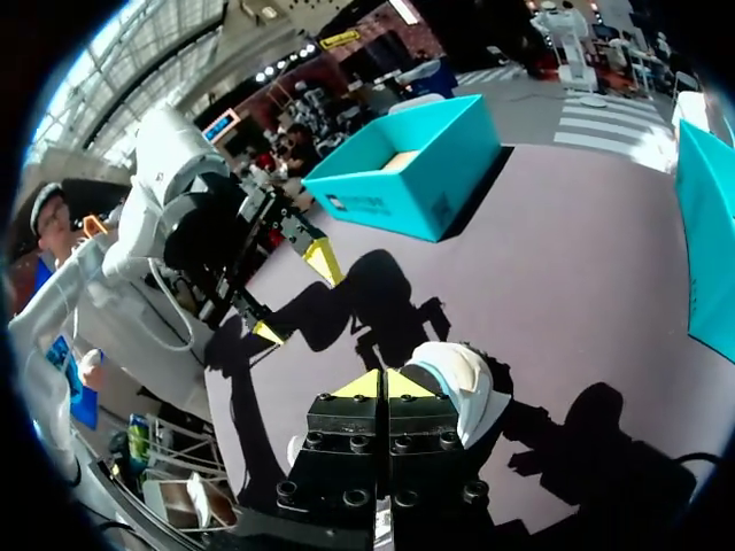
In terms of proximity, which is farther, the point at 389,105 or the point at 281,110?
the point at 281,110

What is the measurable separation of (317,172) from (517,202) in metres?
0.47

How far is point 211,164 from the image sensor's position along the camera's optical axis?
7.44 inches

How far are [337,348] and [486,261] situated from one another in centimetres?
26.1

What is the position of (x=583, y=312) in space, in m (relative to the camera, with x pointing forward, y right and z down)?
(0.202, 0.226, 0.034)

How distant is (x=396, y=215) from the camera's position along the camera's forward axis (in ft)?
1.29

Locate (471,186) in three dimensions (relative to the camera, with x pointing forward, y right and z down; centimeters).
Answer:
(39.5, 15.9, -17.4)

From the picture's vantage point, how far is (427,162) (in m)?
0.31

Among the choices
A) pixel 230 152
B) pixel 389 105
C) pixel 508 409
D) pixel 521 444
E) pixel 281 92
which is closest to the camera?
pixel 521 444

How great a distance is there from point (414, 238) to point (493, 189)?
0.17 meters

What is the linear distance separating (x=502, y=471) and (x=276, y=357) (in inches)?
17.13

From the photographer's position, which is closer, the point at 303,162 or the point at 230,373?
the point at 230,373

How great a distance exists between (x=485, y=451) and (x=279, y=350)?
40.8cm

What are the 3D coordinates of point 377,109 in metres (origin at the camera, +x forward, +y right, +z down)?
(2.982, -0.098, -2.610)

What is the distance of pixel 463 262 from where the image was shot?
0.34 metres

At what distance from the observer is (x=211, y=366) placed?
0.59 metres

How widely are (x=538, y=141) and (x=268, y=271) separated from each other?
7.379ft

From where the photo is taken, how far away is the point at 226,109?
409.8 cm

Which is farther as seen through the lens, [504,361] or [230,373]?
[230,373]

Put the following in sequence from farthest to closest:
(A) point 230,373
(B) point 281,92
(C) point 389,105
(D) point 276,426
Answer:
(B) point 281,92
(C) point 389,105
(A) point 230,373
(D) point 276,426

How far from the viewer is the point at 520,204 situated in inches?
13.13

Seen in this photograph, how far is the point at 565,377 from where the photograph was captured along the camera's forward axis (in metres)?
0.18

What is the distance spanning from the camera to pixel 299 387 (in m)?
0.36
